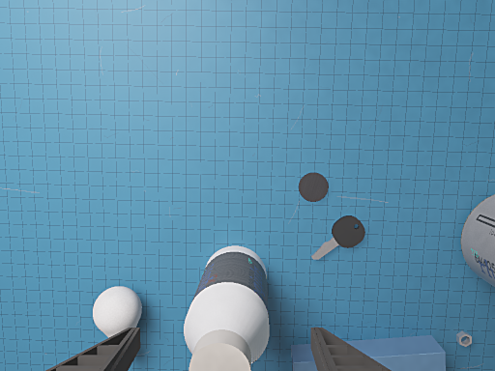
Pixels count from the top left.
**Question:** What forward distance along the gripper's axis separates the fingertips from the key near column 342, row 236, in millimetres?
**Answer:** That'd be 155 millimetres.

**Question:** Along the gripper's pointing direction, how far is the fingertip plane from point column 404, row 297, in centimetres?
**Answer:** Looks like 15.9 centimetres.

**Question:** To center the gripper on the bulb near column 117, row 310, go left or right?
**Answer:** For the bulb near column 117, row 310, it's left.

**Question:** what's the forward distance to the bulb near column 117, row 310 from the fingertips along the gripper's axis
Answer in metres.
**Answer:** Approximately 0.131 metres.

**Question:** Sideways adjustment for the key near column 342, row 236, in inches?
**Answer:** 3.2 inches right, roughly.

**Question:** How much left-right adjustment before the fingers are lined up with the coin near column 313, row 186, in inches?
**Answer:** It comes to 2.3 inches right.

